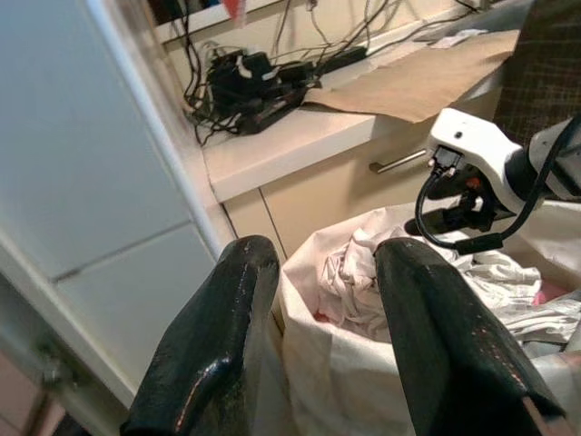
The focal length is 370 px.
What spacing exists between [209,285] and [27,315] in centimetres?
28.0

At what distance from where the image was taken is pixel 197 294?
7.3cm

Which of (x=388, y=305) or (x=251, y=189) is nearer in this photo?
(x=388, y=305)

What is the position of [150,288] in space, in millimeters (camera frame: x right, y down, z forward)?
(-120, 58, 308)

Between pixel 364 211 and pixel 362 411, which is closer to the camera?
pixel 362 411

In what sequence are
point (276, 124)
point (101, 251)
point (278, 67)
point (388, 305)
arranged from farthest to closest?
point (278, 67), point (276, 124), point (101, 251), point (388, 305)

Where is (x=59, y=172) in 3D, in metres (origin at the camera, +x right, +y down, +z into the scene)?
(-0.160, -0.033, 0.251)

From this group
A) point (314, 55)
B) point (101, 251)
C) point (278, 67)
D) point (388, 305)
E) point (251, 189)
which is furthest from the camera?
point (314, 55)

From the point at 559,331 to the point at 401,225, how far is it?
0.235m

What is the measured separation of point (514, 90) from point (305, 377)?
53.7 cm

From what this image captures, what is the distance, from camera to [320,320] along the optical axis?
1.532 feet

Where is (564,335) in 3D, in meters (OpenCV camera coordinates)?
(0.253, 0.108, 0.343)

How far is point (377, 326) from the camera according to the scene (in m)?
0.449

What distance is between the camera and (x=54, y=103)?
235mm

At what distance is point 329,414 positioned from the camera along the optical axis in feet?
1.107

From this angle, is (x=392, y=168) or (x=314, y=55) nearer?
(x=392, y=168)

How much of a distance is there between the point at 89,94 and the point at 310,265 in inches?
12.17

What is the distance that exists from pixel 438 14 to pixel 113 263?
3.625 feet

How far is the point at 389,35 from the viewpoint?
0.981m

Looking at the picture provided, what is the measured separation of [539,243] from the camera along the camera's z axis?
47.0 centimetres

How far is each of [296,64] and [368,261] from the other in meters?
0.502

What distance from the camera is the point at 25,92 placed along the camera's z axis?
0.228 meters

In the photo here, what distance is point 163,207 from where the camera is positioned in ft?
0.936
